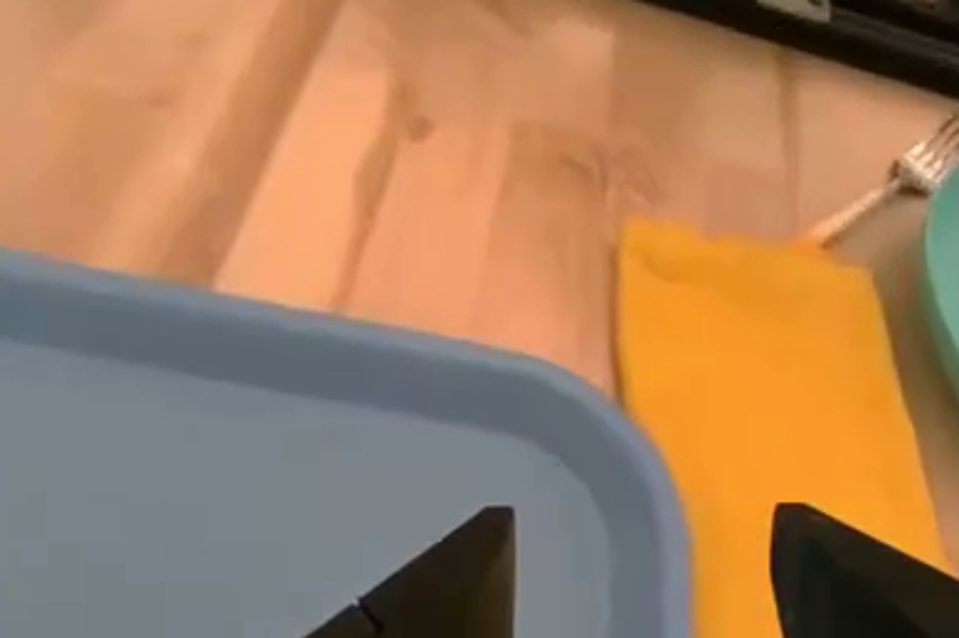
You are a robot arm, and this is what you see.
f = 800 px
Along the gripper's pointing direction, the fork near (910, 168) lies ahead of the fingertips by 35 cm.
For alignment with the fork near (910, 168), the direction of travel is right.
